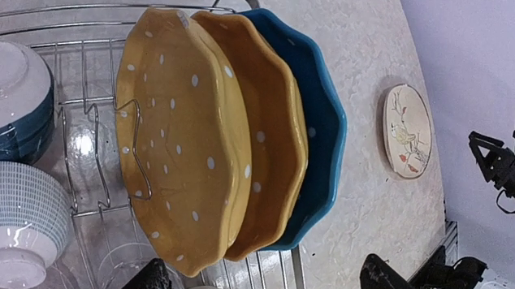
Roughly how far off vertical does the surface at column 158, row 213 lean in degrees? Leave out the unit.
13

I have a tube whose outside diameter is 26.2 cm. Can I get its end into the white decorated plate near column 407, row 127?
no

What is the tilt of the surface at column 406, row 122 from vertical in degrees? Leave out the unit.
87

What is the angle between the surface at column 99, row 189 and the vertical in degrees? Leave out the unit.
88

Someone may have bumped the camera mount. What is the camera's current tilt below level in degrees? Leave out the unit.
59

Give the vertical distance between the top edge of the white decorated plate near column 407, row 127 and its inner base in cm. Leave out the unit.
1.5

